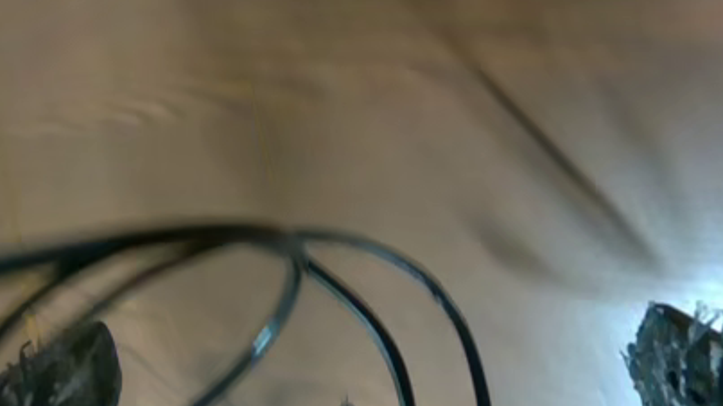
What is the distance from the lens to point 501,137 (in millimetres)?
254

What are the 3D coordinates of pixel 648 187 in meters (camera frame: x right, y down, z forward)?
(0.106, -0.006, 0.215)

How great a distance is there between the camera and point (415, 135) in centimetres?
28.7

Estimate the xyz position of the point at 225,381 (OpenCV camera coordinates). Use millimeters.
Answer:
(-110, 143, 478)

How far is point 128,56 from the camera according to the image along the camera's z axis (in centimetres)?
49.2

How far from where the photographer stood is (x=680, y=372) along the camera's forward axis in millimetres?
90

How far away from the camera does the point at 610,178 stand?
0.224m

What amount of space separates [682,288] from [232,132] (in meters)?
0.290

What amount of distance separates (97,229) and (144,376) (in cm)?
15.9

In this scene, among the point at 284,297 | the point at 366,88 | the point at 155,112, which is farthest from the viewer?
the point at 155,112

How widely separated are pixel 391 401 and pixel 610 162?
0.190m

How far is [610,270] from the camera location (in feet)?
0.760

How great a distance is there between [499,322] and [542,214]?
59mm

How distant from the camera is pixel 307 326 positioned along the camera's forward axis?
0.383 metres

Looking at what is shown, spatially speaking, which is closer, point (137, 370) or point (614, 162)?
point (614, 162)

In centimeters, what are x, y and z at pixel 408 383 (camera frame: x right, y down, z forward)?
(2.6, 9.8, 32.7)

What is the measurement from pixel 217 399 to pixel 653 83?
1.365 ft

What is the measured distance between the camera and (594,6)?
0.701 ft

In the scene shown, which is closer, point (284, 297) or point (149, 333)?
point (284, 297)

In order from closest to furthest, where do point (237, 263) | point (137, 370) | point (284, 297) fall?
1. point (284, 297)
2. point (237, 263)
3. point (137, 370)

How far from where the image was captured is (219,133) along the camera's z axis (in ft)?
1.353

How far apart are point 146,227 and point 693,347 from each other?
50.6 centimetres

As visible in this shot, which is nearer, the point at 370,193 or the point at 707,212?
the point at 707,212
